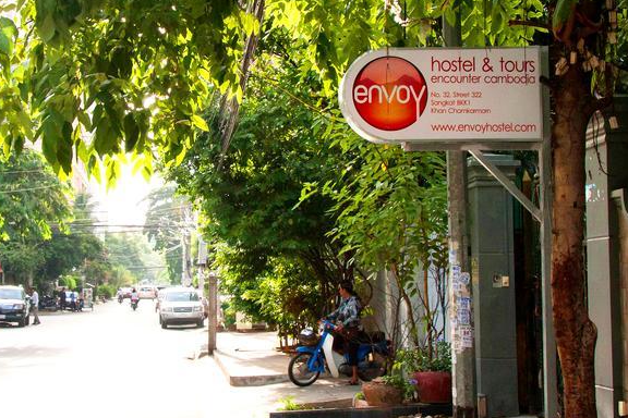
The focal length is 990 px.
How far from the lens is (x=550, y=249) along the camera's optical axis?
7986 millimetres

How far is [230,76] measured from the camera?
7.84 meters

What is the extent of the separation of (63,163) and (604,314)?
18.3ft

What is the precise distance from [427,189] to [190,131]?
587cm

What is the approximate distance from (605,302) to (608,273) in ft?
0.89

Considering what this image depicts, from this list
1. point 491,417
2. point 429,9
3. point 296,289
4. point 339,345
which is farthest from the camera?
point 296,289

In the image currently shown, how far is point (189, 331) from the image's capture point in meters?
41.9

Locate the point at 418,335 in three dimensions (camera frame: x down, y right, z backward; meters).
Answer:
(1.83, 1.49, -14.53)

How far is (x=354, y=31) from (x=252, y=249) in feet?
39.8

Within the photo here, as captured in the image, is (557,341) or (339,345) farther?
(339,345)

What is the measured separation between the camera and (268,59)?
1963 centimetres

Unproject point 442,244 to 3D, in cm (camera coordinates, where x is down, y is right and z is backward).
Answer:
(45, 164, -1298)

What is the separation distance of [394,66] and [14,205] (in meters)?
33.7

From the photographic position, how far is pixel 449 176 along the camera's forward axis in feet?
31.4

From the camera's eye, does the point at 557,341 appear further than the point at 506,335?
No

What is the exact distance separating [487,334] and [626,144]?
3.98 metres

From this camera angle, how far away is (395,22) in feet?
29.3

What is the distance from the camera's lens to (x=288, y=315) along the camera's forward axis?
2274cm

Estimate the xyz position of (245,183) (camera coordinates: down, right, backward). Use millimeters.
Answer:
(-484, -1287, -18624)

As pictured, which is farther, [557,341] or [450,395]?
[450,395]

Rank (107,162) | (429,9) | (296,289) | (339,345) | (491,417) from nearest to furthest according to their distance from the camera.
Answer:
(107,162) → (429,9) → (491,417) → (339,345) → (296,289)

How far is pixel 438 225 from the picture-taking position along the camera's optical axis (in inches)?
490

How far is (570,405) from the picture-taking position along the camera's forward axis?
21.8 ft
